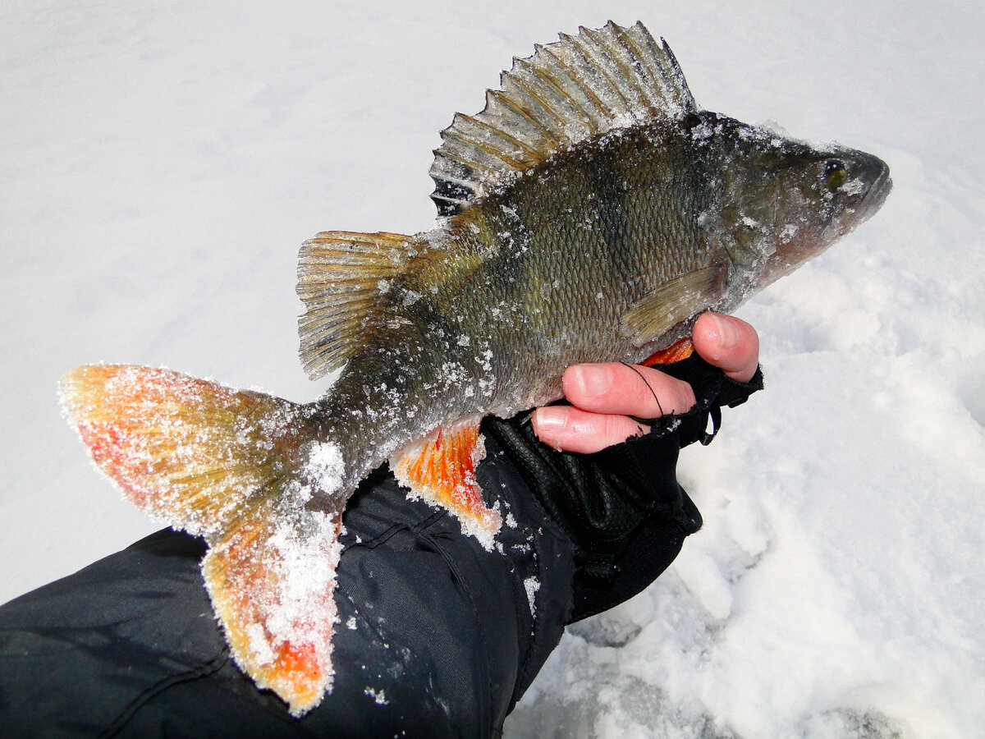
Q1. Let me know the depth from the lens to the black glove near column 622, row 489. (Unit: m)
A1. 0.255 m

